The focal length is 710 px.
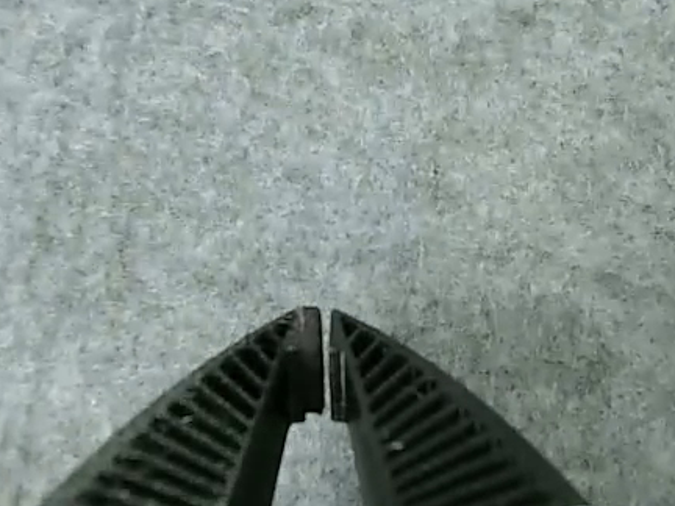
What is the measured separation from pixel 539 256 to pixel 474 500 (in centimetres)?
8.6

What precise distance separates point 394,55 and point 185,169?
0.194 feet

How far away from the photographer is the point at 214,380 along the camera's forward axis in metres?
0.108

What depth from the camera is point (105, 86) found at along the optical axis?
0.181 metres

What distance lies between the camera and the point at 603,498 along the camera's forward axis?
14.7cm

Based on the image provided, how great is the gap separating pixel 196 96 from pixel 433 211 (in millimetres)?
67

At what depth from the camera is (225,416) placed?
101 mm

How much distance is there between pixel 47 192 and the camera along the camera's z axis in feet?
0.576

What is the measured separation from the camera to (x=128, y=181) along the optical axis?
0.174 metres

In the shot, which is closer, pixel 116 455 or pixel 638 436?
pixel 116 455

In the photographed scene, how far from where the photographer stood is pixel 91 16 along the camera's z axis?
0.186m

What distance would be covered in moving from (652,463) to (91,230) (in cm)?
13.4

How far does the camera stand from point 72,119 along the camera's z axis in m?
0.180

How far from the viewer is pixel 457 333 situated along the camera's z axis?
0.515ft

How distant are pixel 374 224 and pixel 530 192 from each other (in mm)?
37

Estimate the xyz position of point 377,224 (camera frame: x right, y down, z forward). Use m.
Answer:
(0.009, -0.007, 0.164)

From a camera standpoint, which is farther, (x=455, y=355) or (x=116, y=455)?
(x=455, y=355)

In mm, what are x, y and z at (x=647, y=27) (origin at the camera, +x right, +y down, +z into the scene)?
(75, -55, 169)

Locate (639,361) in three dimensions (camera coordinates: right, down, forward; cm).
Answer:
(6.4, 2.3, 15.2)

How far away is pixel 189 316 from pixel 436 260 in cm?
5.8

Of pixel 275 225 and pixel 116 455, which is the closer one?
pixel 116 455
